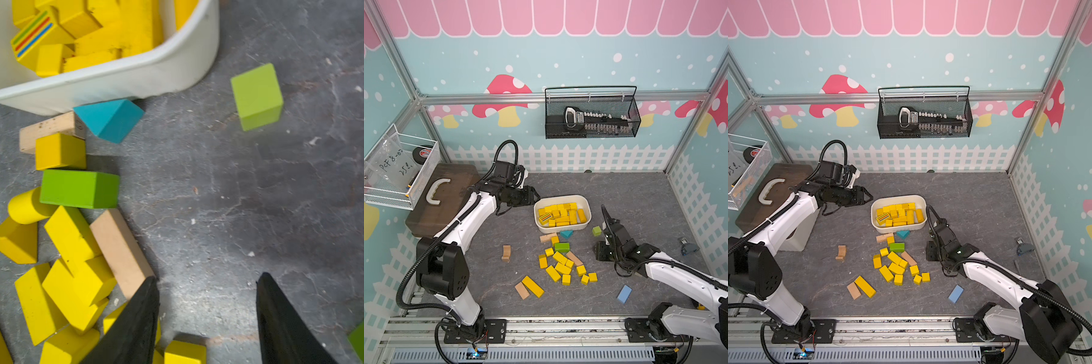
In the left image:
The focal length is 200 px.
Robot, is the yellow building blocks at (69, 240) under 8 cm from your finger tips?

No.

